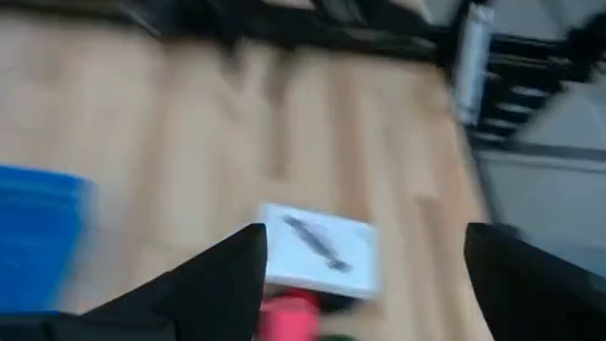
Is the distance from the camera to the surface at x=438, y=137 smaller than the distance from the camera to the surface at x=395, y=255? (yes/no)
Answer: no
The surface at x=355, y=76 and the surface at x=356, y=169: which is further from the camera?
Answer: surface at x=355, y=76
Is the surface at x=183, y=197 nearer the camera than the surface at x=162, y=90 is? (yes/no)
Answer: yes
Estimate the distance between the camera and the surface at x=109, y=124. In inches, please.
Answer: 17.3
